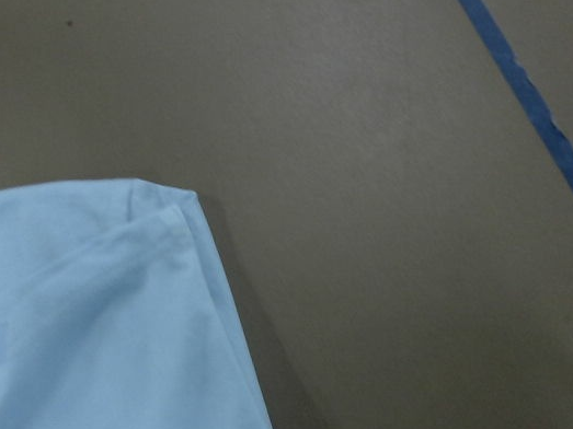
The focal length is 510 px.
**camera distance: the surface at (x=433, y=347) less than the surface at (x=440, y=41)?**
Yes.

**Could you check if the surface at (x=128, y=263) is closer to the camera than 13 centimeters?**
No.

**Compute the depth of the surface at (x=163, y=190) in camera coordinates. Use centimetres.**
26.5 centimeters.

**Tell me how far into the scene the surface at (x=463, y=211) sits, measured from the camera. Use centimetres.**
24.2 centimeters.

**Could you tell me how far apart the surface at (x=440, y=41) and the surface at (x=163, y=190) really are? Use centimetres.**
16.4 centimeters.

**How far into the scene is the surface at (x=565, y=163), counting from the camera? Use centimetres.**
23.9 centimeters.

